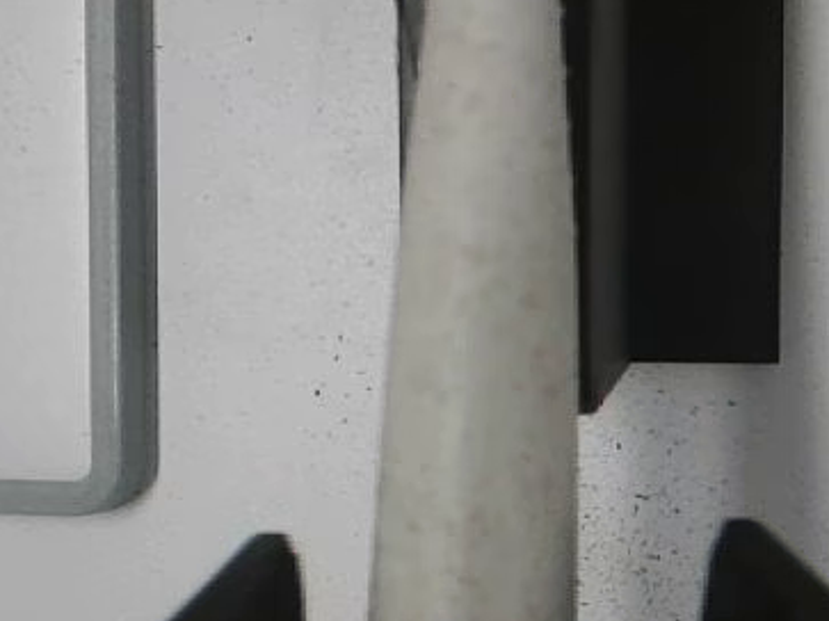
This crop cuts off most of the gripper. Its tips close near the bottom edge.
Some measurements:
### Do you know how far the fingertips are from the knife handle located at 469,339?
~3.8 centimetres

